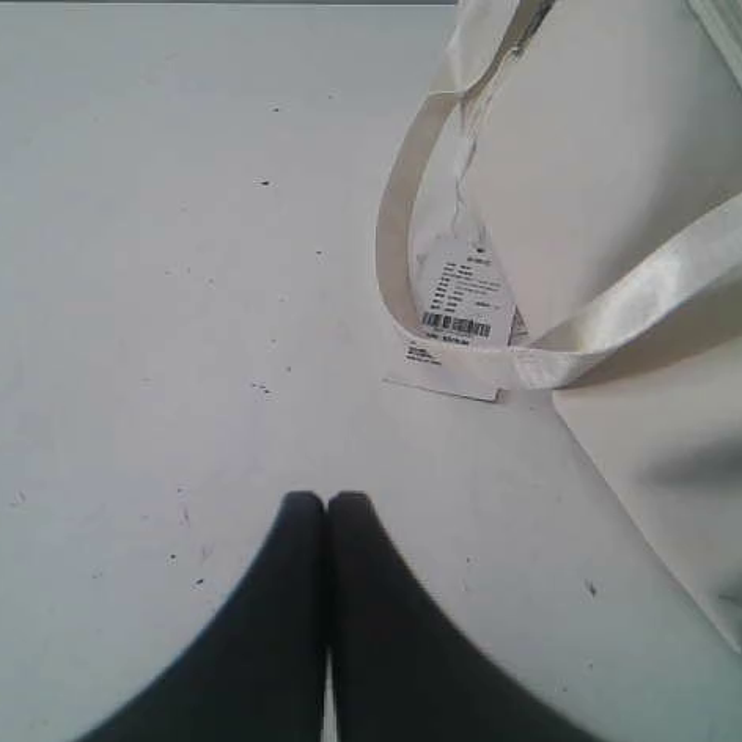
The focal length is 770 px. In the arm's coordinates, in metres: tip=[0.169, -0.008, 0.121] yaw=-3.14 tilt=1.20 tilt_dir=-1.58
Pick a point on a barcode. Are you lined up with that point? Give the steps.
Barcode: pixel (456, 324)
Where the gripper would land if lowered straight down: below the picture
Error right in the picture ~ 0.069 m
Error up in the picture ~ 0.206 m
Picture right, in the arm's axes = (cos(yaw), sin(yaw)) = (cos(-3.14), sin(-3.14)) = (-1.000, -0.002)
Picture up, in the arm's axes = (-sin(yaw), cos(yaw)) = (0.002, -1.000)
Move = error right * picture right + error up * picture up = 0.069 * (-1.000, -0.002) + 0.206 * (0.002, -1.000) = (-0.069, -0.206) m
New position = tip + move = (0.169, -0.008) + (-0.069, -0.206) = (0.100, -0.214) m
Distance to move = sqrt((-0.069)**2 + (-0.206)**2) = 0.217 m
Lined up (within 0.02 m)? 0.217 >= 0.02, so no
